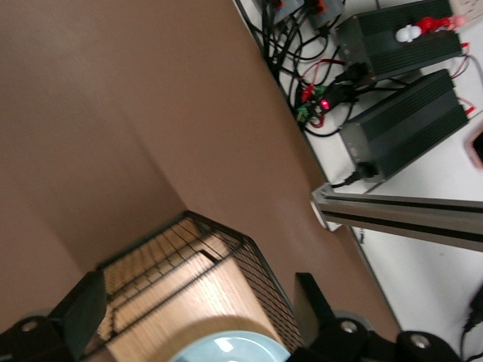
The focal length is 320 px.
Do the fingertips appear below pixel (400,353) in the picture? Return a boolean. false
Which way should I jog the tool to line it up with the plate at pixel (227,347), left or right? right
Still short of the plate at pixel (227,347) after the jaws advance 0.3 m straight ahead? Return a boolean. false
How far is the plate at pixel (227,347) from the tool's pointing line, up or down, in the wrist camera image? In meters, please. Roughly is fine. down: 0.15
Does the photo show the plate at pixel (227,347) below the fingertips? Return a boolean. true
